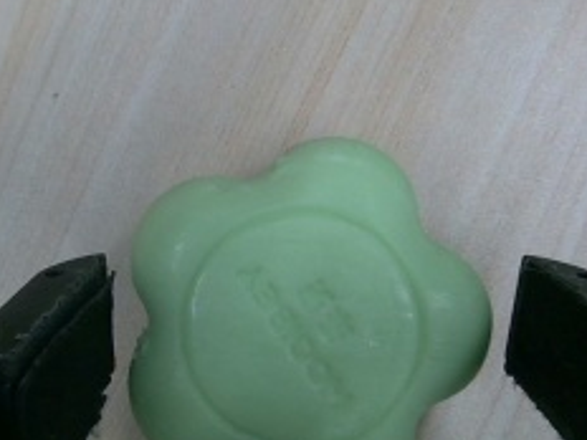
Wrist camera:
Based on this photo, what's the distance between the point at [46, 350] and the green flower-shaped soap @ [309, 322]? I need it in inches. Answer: About 1.6 inches.
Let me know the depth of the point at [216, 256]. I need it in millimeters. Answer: About 89 millimeters.
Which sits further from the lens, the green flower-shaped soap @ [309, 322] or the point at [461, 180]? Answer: The point at [461, 180].
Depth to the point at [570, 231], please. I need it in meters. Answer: About 0.126 meters.
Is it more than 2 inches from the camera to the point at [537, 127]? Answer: Yes.
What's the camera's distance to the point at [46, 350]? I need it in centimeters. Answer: About 6.8 centimeters.
